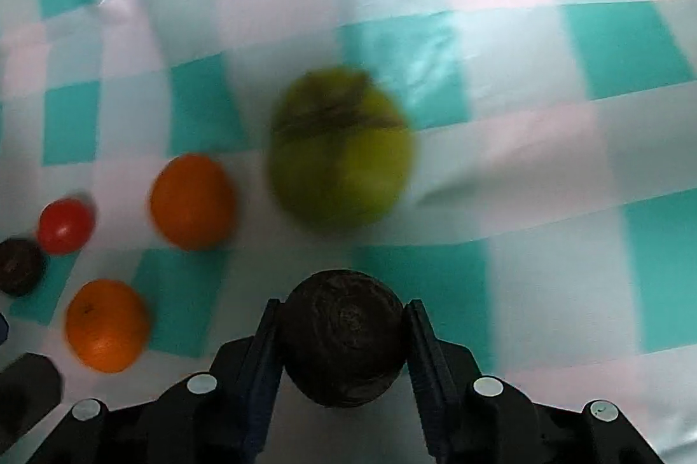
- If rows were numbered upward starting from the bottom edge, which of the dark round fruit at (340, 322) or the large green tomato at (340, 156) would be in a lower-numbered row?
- the dark round fruit
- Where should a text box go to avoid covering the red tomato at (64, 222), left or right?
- right
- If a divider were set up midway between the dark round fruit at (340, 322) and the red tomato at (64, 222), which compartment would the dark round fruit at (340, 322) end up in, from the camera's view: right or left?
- right
